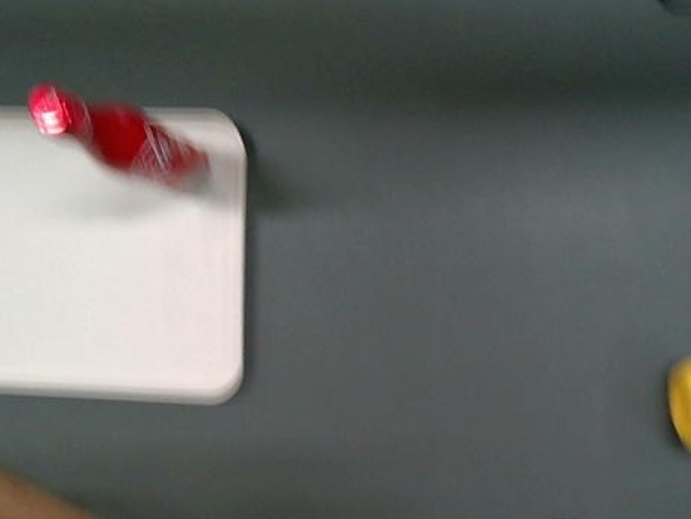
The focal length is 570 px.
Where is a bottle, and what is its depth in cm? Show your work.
Position in the image: (119, 134)
Edge pixels: (102, 161), (130, 105)
Size in the image = √((130 − 102)² + (161 − 105)²) = 63 px
Physical size ≈ 4.8 cm
Distance = focal length × physical size / size in the image = 570 × 4.8 / 63 = 43.4 cm
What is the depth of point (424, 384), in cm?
55.4
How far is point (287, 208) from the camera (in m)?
0.55
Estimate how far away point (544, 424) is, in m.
0.55
